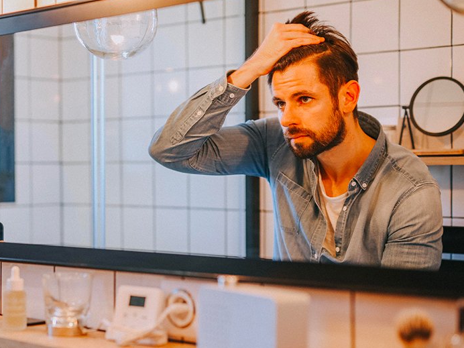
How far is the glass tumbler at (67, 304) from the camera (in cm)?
147.6
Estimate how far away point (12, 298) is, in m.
1.531
